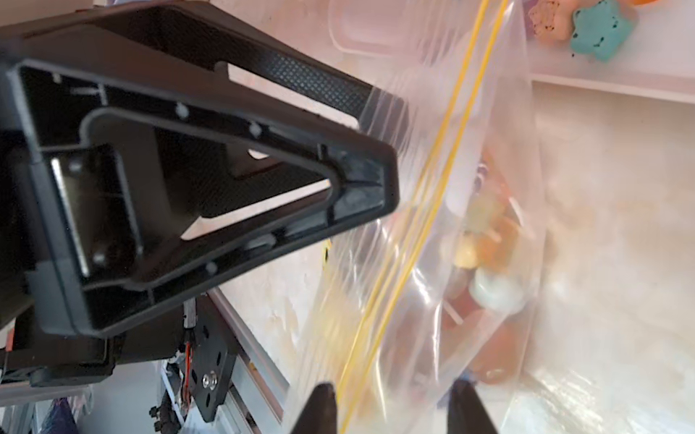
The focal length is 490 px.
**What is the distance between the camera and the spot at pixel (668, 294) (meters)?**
0.171 metres

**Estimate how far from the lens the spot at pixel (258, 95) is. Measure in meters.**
0.106 metres

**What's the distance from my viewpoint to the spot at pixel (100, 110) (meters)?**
0.102 metres

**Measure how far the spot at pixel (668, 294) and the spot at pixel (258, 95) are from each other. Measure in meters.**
0.157 metres

